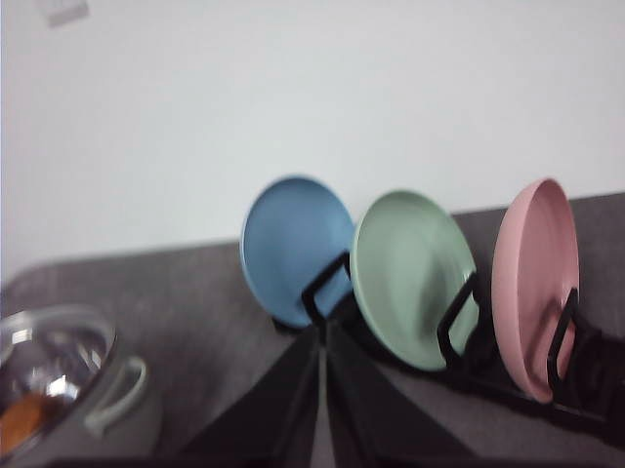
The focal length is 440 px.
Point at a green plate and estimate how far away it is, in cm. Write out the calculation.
Location: (411, 279)
Opposite edges: (397, 191), (433, 372)
Span in the image = √((433 − 397)² + (372 − 191)²) = 185 px
Physical span ≈ 19.6 cm
Distance from the camera = focal length × physical span / span in the image = 440 × 19.6 / 185 = 46.6 cm
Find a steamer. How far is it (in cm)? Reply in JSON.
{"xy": [68, 386], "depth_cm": 52.2}
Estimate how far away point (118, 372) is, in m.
0.419
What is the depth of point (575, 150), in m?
0.692
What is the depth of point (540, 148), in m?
0.702
